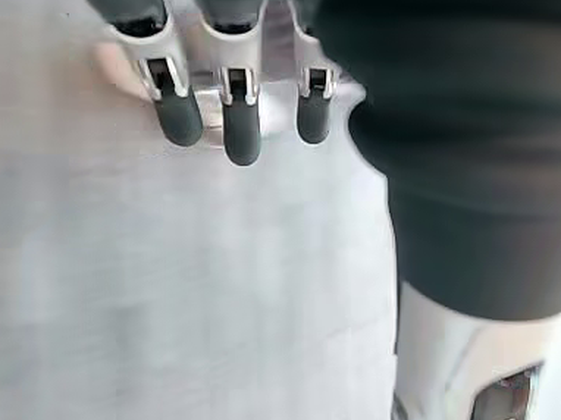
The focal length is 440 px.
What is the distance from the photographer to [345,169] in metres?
0.82

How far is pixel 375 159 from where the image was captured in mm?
61

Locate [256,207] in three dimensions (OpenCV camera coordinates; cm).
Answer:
(-3.8, -0.3, 70.6)

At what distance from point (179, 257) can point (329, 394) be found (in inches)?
14.19

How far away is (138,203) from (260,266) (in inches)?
8.11

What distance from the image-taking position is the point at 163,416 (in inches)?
23.34

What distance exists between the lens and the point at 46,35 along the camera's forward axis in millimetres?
566

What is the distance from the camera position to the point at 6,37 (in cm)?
54.4

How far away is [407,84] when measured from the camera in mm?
51

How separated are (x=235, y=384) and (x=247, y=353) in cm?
4.7

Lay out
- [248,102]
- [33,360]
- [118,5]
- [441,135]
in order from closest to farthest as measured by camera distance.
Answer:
[441,135]
[118,5]
[248,102]
[33,360]

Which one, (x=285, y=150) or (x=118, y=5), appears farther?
(x=285, y=150)

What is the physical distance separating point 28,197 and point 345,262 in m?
0.49

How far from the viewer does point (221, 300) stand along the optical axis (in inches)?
25.79

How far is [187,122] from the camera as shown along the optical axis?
16.5 centimetres

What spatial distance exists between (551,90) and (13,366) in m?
0.59

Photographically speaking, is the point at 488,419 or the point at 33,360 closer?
the point at 488,419

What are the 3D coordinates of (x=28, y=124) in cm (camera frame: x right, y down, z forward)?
(-28.8, -9.8, 54.6)

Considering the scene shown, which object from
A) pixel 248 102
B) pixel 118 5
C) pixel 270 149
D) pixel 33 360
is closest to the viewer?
pixel 118 5

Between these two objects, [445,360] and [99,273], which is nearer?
[445,360]

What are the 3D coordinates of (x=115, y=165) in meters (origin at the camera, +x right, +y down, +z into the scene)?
(-0.210, -0.056, 0.592)

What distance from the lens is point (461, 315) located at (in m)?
0.06

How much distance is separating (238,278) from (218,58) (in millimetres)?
549
